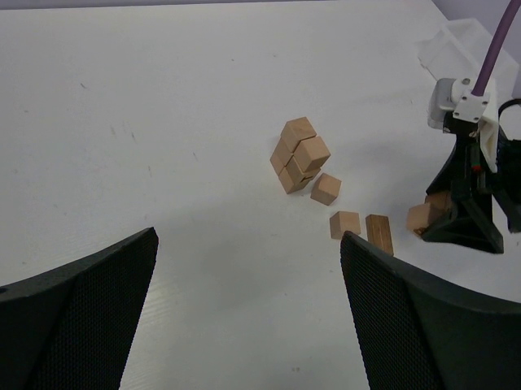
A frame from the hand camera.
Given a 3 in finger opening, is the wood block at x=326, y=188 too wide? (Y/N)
N.
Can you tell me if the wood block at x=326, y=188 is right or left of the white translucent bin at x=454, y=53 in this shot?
Left.
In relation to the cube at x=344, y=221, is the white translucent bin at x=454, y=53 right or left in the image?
Right.
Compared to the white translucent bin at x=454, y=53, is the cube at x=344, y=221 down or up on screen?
Down.
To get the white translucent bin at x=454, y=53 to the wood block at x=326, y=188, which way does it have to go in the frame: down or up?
Down.
